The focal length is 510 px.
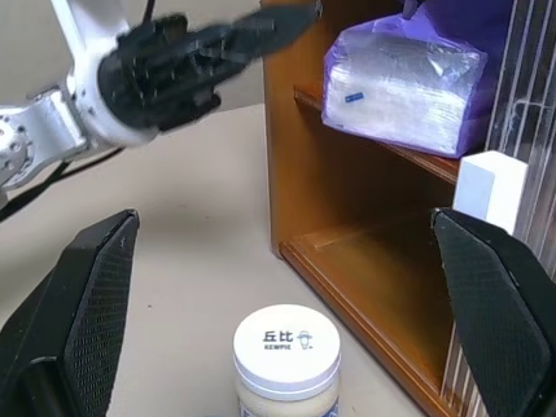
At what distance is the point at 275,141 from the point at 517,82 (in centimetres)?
19.5

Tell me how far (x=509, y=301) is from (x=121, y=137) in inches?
10.61

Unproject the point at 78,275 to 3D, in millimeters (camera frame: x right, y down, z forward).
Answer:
(-32, 11, 80)

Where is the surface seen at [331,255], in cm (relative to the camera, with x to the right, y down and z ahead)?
(4.0, 3.6, 39.6)

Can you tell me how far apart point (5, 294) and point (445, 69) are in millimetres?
358

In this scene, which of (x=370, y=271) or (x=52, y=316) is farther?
(x=370, y=271)

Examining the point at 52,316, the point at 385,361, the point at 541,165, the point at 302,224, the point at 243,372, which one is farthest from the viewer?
the point at 302,224

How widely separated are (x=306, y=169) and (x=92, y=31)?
0.176 metres

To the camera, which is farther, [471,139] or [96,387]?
[471,139]

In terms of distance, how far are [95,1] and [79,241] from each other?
24.5 cm

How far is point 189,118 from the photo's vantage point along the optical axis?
30.5 cm

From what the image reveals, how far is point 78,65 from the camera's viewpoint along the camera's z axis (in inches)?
11.38

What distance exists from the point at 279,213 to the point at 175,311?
0.351 ft

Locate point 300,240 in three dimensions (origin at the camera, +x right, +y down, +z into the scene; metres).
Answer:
(0.017, 0.025, 0.408)

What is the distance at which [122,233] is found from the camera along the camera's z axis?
97 millimetres

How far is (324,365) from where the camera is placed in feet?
0.753

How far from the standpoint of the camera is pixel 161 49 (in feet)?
0.868

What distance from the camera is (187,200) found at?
504mm

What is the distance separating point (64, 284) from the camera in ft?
0.256

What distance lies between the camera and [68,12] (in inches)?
10.83

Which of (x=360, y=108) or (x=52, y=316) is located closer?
(x=52, y=316)

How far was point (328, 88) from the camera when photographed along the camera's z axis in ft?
0.921

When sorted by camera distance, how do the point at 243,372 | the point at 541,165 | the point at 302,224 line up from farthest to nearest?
the point at 302,224 > the point at 243,372 > the point at 541,165
